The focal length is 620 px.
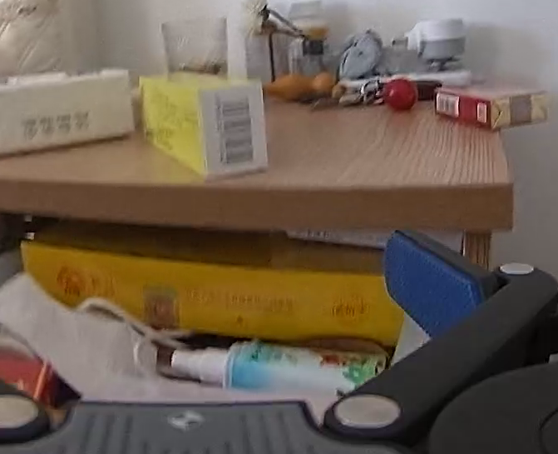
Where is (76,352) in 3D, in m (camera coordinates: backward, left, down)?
(-0.377, 0.126, 0.084)

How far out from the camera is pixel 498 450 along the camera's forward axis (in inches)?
2.27

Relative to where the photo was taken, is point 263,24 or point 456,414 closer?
point 456,414

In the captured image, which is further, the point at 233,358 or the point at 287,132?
the point at 287,132

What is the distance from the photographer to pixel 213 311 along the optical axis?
40.0cm

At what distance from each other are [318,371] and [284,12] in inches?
18.89

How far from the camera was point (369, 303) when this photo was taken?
0.376 meters

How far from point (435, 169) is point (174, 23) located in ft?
1.473

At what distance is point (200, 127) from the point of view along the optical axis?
1.123 feet

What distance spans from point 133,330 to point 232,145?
142mm

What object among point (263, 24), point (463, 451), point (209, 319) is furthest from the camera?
point (263, 24)

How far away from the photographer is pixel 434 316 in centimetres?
11.4

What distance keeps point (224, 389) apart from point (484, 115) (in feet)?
0.819

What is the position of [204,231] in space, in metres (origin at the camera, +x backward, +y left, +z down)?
(-0.431, 0.052, 0.004)

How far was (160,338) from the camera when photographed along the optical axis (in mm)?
396

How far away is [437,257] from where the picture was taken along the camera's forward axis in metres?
0.116

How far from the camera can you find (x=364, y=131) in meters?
0.456

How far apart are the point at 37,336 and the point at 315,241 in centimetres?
19.2

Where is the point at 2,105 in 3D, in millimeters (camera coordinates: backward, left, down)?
(-434, 212, -88)

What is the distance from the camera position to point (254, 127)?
1.159 ft

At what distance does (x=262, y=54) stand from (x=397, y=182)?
17.75 inches

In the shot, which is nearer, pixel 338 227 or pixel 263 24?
pixel 338 227

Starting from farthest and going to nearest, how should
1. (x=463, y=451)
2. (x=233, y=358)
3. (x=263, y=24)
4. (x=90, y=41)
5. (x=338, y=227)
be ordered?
(x=90, y=41) → (x=263, y=24) → (x=233, y=358) → (x=338, y=227) → (x=463, y=451)
